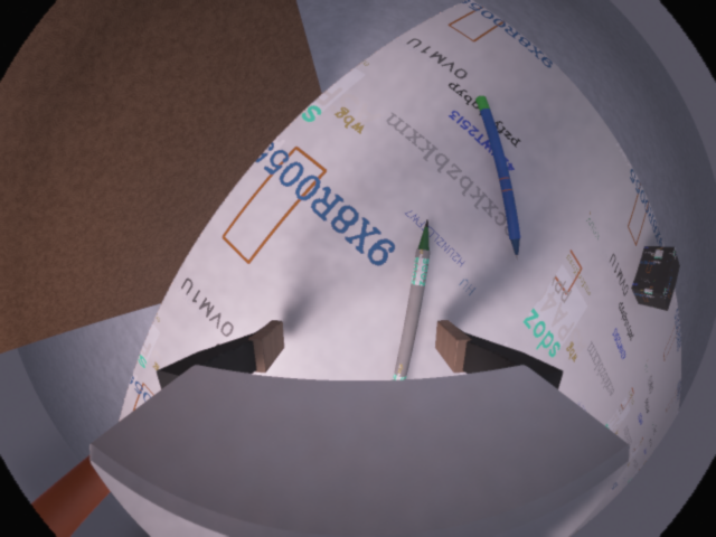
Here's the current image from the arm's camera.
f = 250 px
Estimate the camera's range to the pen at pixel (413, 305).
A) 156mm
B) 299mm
A) 156mm
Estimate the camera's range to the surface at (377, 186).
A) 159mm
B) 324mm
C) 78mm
A) 159mm
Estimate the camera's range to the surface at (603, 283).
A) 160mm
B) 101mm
A) 160mm
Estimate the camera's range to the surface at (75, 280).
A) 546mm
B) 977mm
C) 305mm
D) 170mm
C) 305mm
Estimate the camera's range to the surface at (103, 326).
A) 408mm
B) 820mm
B) 820mm
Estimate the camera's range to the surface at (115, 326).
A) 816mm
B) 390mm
A) 816mm
